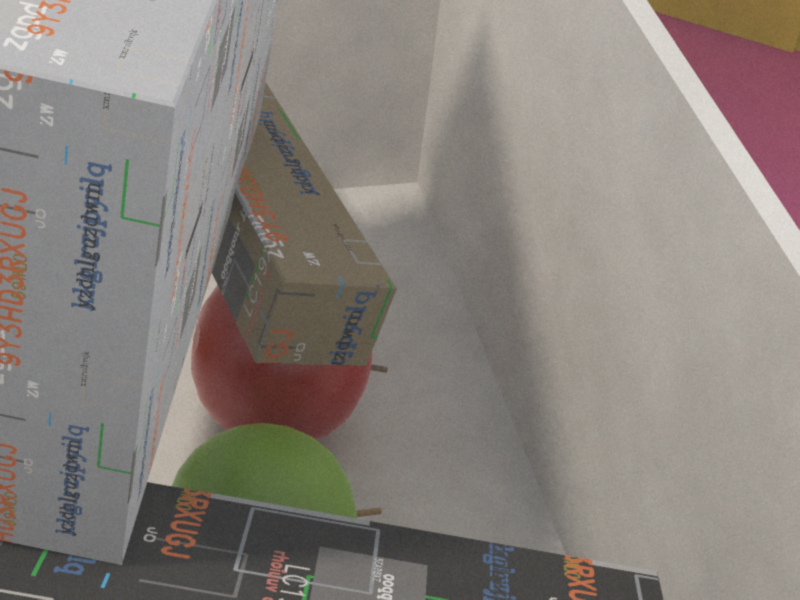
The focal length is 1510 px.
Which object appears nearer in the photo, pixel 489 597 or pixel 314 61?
pixel 489 597

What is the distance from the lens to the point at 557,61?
0.551 metres

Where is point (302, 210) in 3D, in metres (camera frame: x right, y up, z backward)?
(-0.036, 0.033, -0.555)

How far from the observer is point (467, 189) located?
677 millimetres

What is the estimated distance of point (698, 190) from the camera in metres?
0.447

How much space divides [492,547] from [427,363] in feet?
0.665

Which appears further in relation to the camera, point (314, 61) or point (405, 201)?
point (405, 201)

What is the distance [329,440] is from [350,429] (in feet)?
0.036

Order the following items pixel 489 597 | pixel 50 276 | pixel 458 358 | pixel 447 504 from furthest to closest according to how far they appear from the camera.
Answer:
1. pixel 458 358
2. pixel 447 504
3. pixel 489 597
4. pixel 50 276

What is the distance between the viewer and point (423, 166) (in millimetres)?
747

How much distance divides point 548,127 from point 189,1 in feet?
0.779

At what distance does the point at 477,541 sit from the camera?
0.472m

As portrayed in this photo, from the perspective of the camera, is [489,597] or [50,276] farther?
[489,597]

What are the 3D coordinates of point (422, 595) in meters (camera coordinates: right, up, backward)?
(0.007, -0.086, -0.438)

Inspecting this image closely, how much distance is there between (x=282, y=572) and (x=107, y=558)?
0.050 meters

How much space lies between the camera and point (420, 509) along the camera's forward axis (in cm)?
60.5

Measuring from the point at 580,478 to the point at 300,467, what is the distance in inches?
4.49

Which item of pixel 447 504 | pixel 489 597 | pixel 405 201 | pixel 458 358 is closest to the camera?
pixel 489 597

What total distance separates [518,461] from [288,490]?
0.144 meters

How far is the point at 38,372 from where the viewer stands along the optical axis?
1.244 feet

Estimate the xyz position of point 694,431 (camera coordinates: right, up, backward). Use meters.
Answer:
(0.091, -0.041, -0.466)

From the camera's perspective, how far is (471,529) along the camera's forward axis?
23.60 inches

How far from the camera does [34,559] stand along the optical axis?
42.1 cm
